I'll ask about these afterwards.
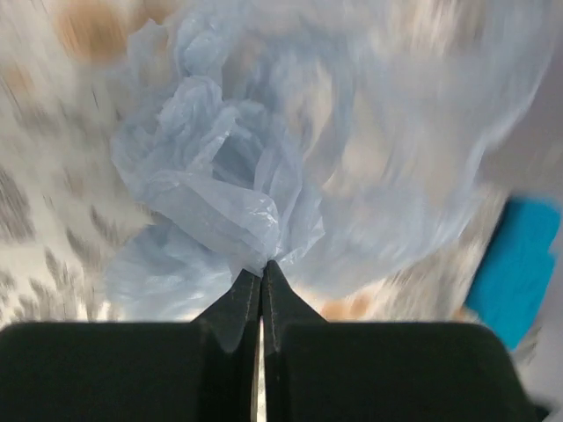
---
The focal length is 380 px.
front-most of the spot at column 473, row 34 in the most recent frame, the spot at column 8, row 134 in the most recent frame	The spot at column 8, row 134 in the most recent frame
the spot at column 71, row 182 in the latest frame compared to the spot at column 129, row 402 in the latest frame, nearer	The spot at column 129, row 402 in the latest frame
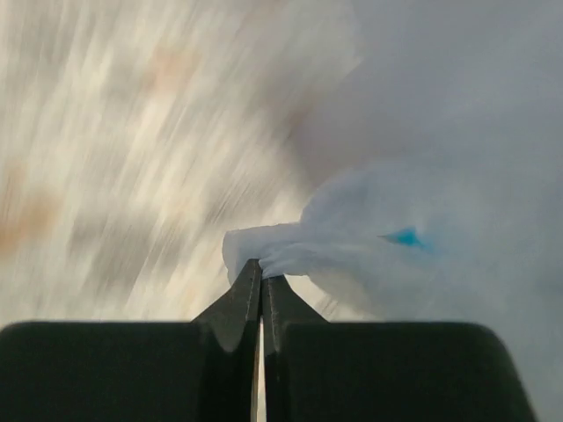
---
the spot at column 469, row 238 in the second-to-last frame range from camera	52.5 centimeters
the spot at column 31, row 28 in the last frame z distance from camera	38.3 centimeters
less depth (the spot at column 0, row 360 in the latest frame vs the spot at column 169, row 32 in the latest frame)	The spot at column 0, row 360 in the latest frame
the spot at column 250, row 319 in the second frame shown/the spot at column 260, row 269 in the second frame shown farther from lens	The spot at column 260, row 269 in the second frame shown
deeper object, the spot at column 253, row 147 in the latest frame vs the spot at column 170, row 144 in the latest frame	The spot at column 253, row 147 in the latest frame
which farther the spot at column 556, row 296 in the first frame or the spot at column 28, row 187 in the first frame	The spot at column 556, row 296 in the first frame
